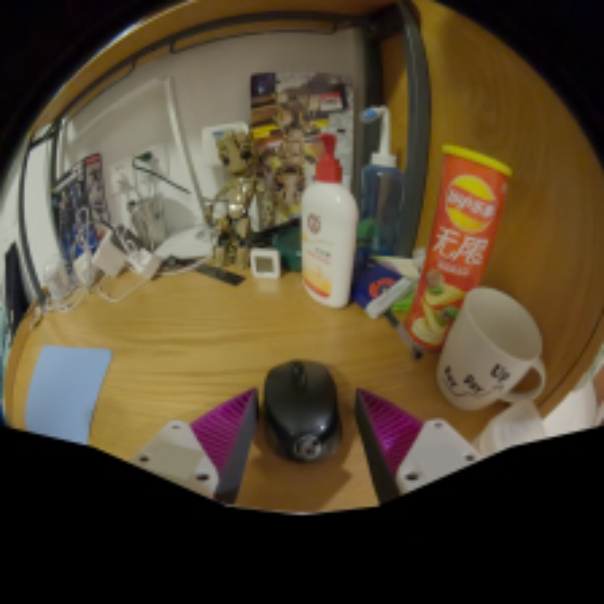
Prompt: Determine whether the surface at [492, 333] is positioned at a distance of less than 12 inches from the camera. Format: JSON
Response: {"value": true}

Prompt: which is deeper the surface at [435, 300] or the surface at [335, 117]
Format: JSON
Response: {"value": "surface at [335, 117]"}

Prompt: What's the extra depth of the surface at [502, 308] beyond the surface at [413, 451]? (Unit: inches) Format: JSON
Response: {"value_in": 3.7}

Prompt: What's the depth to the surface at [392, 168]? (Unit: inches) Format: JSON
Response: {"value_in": 11.7}

